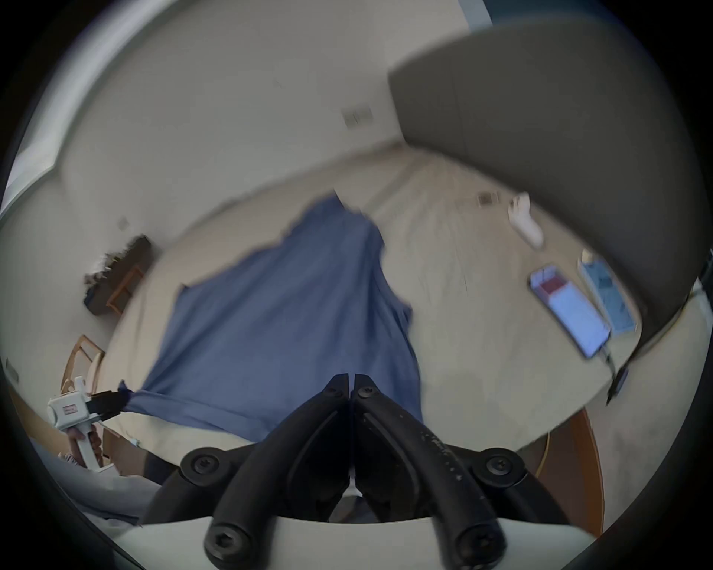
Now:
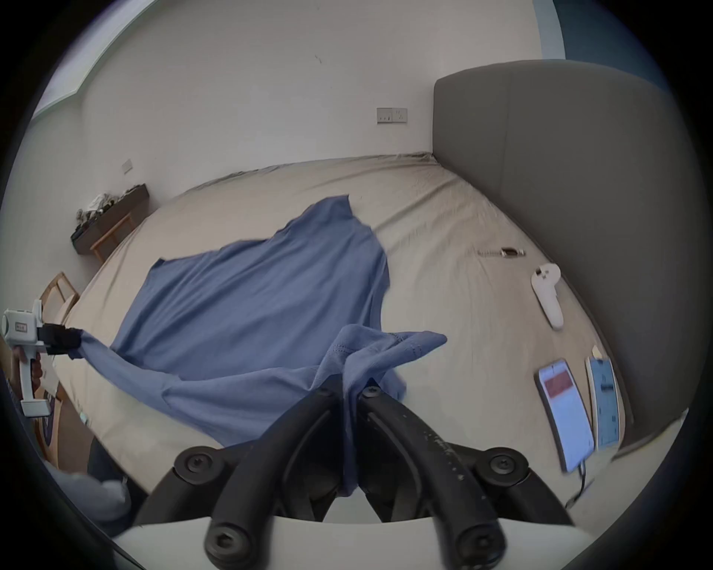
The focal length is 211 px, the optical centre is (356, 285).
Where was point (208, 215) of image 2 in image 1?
[215, 242]
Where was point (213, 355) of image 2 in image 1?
[252, 338]
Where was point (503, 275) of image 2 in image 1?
[482, 216]
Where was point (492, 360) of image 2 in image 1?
[486, 278]
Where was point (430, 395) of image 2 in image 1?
[439, 315]
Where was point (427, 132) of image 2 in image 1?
[394, 121]
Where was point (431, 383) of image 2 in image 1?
[437, 306]
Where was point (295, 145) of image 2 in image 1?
[277, 163]
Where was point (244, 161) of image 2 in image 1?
[234, 190]
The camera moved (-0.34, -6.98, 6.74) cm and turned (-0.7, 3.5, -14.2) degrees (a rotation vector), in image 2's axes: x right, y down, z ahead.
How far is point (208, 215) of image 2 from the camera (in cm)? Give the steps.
Match in image 1: (215, 242)
Lens distortion: too large to triangulate
Estimated depth: about 70.8 cm
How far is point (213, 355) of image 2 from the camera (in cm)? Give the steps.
Match in image 1: (252, 338)
Lens distortion: too large to triangulate
Estimated depth: about 27.2 cm
